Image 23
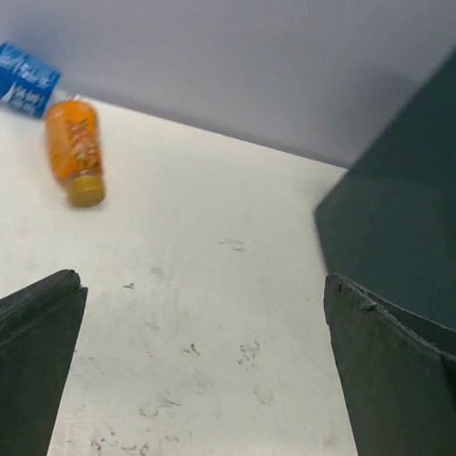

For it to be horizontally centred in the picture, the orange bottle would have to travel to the right.
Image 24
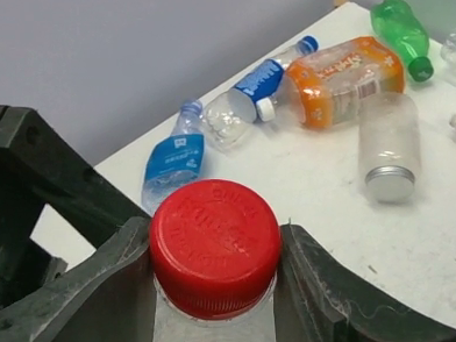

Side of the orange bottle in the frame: right.
